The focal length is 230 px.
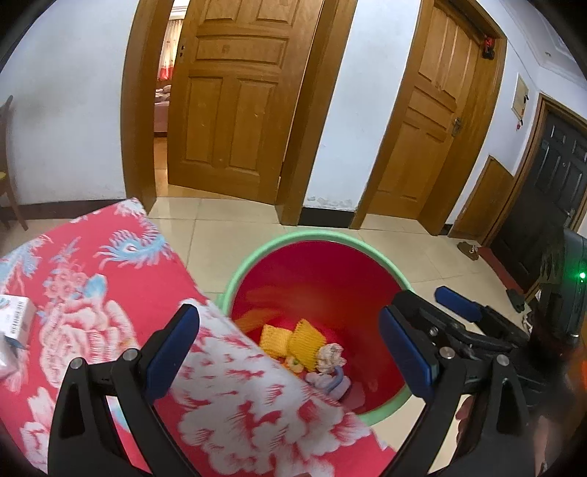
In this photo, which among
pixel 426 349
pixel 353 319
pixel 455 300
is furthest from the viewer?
pixel 353 319

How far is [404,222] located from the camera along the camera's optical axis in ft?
5.821

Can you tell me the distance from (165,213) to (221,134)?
582 millimetres

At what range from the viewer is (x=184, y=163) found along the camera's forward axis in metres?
1.326

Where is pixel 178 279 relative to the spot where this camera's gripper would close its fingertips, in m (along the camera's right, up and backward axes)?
(-0.109, -0.001, -0.069)

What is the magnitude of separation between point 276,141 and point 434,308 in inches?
50.33

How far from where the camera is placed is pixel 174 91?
3.352ft

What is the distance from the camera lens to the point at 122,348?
0.127 m

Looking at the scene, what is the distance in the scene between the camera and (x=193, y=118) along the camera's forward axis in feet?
3.757

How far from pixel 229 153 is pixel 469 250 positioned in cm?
214.3

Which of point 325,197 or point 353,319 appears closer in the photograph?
point 353,319

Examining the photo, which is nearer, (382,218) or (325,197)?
(325,197)

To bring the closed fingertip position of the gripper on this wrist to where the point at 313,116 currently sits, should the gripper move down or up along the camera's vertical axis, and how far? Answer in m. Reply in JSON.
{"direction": "up", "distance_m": 0.633}

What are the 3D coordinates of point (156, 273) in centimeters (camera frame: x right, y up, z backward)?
(-13.5, -3.1, -19.6)

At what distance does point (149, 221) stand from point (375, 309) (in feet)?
1.171

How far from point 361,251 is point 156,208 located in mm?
1287

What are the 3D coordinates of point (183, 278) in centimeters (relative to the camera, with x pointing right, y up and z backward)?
(-10.6, -3.5, -20.3)

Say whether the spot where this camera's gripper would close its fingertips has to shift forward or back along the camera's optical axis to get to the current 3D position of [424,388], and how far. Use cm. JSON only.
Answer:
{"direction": "back", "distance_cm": 7.4}

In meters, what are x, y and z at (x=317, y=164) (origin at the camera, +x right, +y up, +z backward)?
(0.144, 0.410, -1.135)

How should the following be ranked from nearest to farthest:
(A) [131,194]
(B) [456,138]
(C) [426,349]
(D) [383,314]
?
(C) [426,349], (D) [383,314], (A) [131,194], (B) [456,138]

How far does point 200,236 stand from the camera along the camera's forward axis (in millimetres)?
1100

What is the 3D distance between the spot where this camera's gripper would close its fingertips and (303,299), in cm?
27.2

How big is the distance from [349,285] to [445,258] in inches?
63.89

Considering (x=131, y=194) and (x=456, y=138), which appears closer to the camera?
(x=131, y=194)

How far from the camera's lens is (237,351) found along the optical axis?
0.521ft

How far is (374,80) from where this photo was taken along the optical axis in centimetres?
85.9

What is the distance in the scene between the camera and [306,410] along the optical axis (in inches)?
5.13
